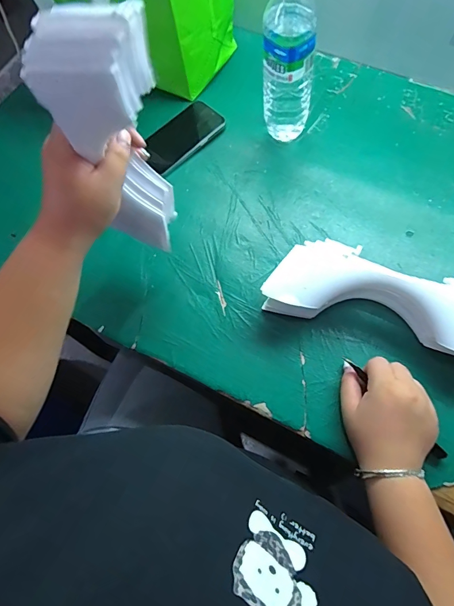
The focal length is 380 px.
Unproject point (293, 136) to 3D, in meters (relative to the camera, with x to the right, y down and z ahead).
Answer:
(0.105, -0.264, 0.593)

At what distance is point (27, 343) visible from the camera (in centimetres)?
36.5

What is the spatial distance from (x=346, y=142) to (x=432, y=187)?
5.77 inches

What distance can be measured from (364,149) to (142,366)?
1.571 feet

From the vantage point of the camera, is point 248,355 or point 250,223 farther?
point 250,223

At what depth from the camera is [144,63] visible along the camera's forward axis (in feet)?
0.79

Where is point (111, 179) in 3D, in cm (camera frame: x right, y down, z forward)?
(-10.1, -10.8, 33.6)

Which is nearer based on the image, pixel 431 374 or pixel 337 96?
pixel 431 374

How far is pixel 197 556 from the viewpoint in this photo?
0.708 ft

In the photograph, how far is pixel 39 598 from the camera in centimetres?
16.9

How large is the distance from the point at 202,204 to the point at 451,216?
35.6 centimetres

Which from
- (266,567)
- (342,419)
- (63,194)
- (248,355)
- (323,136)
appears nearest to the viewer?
(266,567)

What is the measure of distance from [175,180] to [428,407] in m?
0.44

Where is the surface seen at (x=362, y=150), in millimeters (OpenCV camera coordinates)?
(209, -236, 575)

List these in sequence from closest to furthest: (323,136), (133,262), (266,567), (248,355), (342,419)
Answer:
1. (266,567)
2. (342,419)
3. (248,355)
4. (133,262)
5. (323,136)

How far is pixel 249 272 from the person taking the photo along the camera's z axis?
1.674 feet

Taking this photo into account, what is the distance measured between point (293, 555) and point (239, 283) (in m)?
0.32

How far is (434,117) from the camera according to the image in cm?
59.0

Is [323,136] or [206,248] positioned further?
[323,136]

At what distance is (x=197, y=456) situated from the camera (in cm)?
28.3

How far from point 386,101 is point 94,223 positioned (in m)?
0.53

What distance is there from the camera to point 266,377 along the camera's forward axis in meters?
0.46

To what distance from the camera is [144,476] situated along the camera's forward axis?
0.817 ft
